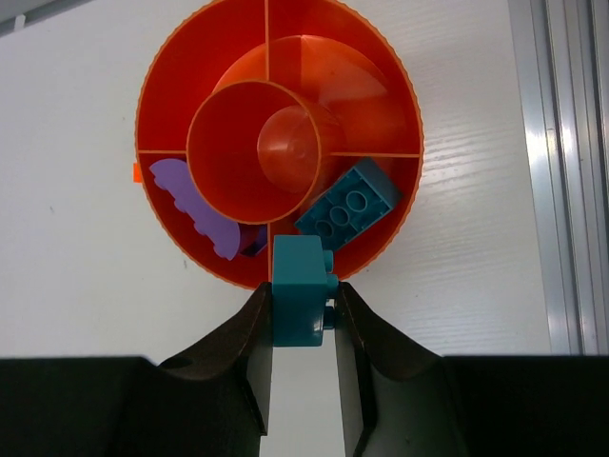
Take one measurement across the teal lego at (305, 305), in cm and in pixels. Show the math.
Real size ≈ 4.4 cm
Opposite edges: (305, 236), (305, 346)
Size in the image = 346 - 236 = 110 px
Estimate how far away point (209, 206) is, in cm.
17.0
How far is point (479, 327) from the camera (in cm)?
27.8
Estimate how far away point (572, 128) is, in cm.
25.4
